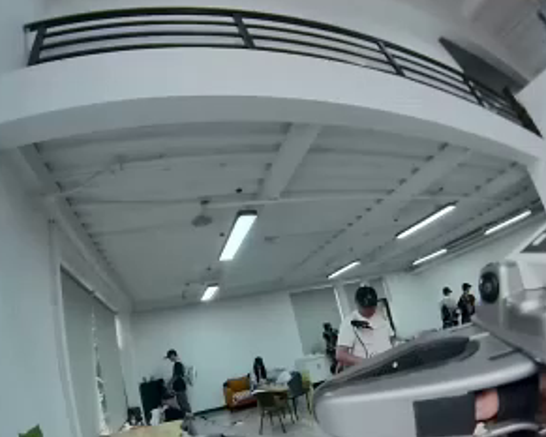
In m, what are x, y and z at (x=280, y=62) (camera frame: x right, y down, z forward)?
(0.076, -1.046, 1.898)

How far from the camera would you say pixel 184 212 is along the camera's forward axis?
309.1 cm

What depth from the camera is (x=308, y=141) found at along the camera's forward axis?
95.37 inches

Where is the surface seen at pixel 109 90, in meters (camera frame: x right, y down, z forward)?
(-0.825, -0.734, 1.363)

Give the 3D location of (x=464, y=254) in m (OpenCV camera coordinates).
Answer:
(3.806, 0.509, 5.264)

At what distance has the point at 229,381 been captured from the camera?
14.536 ft

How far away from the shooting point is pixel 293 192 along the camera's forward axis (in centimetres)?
338.0

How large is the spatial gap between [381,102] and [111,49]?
1967 millimetres

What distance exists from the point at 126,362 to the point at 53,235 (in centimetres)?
333.7

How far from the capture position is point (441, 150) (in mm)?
3267

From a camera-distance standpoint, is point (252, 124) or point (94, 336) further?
point (94, 336)

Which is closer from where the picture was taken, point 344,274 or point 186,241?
point 186,241

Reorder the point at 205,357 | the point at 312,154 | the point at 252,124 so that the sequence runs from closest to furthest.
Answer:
the point at 252,124 → the point at 312,154 → the point at 205,357

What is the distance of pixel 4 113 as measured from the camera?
1114 millimetres

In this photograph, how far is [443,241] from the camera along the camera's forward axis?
547.8 cm

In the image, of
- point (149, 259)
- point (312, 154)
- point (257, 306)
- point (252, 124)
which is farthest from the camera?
point (257, 306)

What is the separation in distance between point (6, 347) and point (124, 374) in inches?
156.39

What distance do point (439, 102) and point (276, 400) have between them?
455.5 centimetres

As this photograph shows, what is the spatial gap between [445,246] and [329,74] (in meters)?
4.714

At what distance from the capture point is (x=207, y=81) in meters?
1.599

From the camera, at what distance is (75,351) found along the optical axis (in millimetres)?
2473

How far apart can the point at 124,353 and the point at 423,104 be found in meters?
5.480
